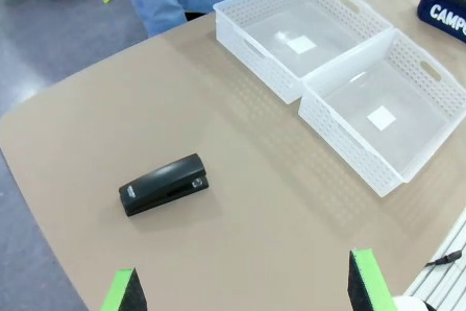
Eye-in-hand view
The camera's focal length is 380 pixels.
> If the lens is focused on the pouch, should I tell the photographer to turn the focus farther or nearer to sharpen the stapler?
nearer
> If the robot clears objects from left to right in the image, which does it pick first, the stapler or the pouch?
the stapler
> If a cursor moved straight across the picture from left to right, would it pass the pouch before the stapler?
no
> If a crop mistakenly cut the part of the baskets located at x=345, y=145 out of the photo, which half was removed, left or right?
right
